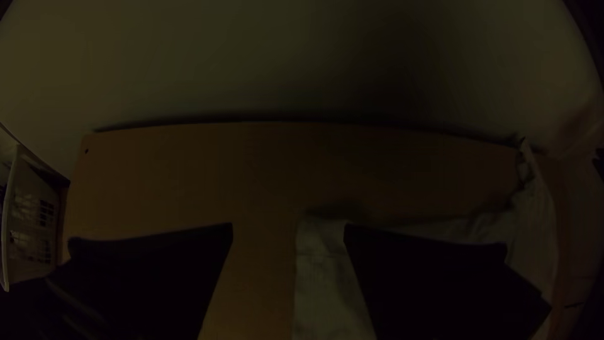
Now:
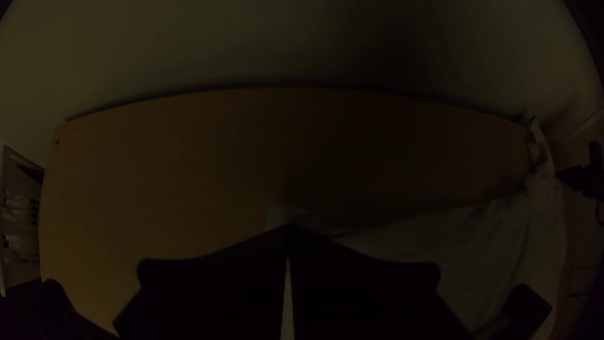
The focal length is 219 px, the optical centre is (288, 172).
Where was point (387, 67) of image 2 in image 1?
[388, 104]
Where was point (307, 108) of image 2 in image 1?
[322, 140]
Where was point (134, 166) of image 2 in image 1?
[174, 181]
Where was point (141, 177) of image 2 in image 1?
[182, 191]
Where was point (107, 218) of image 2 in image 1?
[146, 224]
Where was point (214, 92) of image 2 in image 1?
[246, 123]
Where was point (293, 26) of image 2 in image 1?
[314, 72]
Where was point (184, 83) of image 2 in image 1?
[216, 111]
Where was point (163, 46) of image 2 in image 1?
[203, 79]
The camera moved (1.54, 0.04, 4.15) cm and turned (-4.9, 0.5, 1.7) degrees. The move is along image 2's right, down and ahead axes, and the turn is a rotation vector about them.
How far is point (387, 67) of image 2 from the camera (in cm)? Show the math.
Same point in image 1: (388, 104)
Lens distortion: too large to triangulate
Depth ≈ 18.0 cm
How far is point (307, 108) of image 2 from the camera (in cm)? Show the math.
Same point in image 1: (322, 140)
Lens distortion: small
Without the rotation = (322, 140) rotated by (4.9, -0.5, -1.7) degrees = (319, 120)
Parallax in x = 319 - 307 = 12 px
Pixels from centre = 319 - 288 = 31 px
Depth = (focal length · move right - pixels from centre · move ahead) / parallax = (219 · 1.54 - 31 · 4.15) / 12 = (337.26 - 128.65) / 12 = 208.61 / 12 = 17.4 cm
